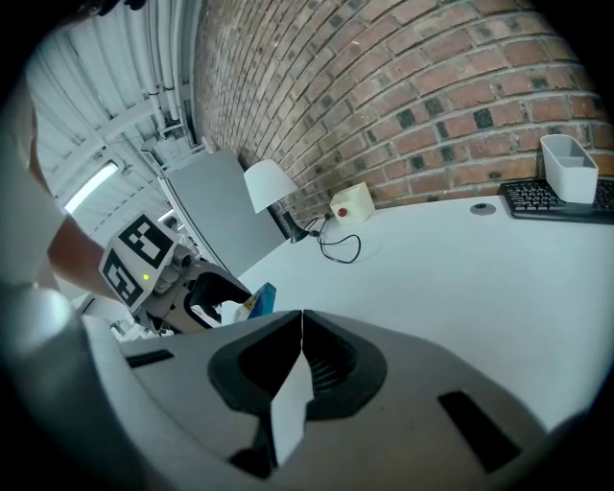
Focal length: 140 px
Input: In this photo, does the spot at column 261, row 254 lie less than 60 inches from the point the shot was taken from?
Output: Yes
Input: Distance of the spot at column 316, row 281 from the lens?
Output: 12.4 inches
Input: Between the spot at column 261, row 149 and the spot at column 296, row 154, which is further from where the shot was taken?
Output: The spot at column 261, row 149
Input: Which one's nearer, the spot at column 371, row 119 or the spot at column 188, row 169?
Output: The spot at column 371, row 119
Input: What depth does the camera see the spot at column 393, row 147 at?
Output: 12.8 inches
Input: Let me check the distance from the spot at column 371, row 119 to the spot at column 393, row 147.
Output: 4.0 inches
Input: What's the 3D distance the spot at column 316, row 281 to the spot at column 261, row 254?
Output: 32.2 inches
